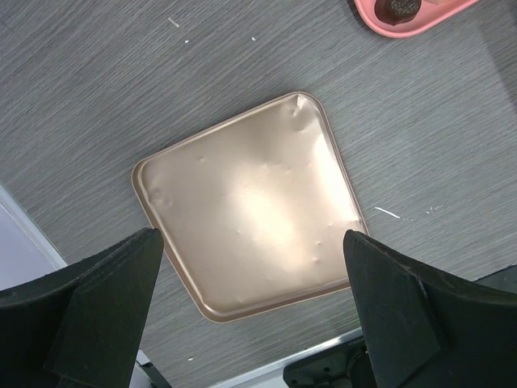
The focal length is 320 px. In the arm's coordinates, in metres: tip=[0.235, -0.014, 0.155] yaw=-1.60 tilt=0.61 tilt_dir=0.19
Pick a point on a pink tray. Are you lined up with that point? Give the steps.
Pink tray: pixel (431, 14)
Going straight down, the gripper lands at: (276, 173)
Error right in the picture ≈ 0.110 m
Error up in the picture ≈ 0.124 m
Picture right, in the arm's axes = (cos(yaw), sin(yaw)) = (cos(-1.60), sin(-1.60)) = (-0.029, -1.000)
Picture up, in the arm's axes = (-sin(yaw), cos(yaw)) = (1.000, -0.029)
Move = error right × picture right + error up × picture up = 0.110 × (-0.029, -1.000) + 0.124 × (1.000, -0.029) = (0.121, -0.114) m
Target = tip + move = (0.235, -0.014) + (0.121, -0.114) = (0.356, -0.128) m
Length of the move = √(0.121² + (-0.114)²) = 0.166 m
Lined up (within 0.02 m)? 0.166 ≥ 0.02, so no
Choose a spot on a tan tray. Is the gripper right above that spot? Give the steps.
Tan tray: pixel (250, 200)
Going straight down, the gripper lands at: (276, 173)
Error right in the picture ≈ -0.024 m
Error up in the picture ≈ -0.026 m
Picture right, in the arm's axes = (cos(yaw), sin(yaw)) = (cos(-1.60), sin(-1.60)) = (-0.029, -1.000)
Picture up, in the arm's axes = (-sin(yaw), cos(yaw)) = (1.000, -0.029)
Move = error right × picture right + error up × picture up = -0.024 × (-0.029, -1.000) + (-0.026) × (1.000, -0.029) = (-0.025, 0.025) m
Target = tip + move = (0.235, -0.014) + (-0.025, 0.025) = (0.210, 0.011) m
Length of the move = √((-0.025)² + 0.025²) = 0.035 m
Lined up (within 0.02 m)? 0.035 ≥ 0.02, so no
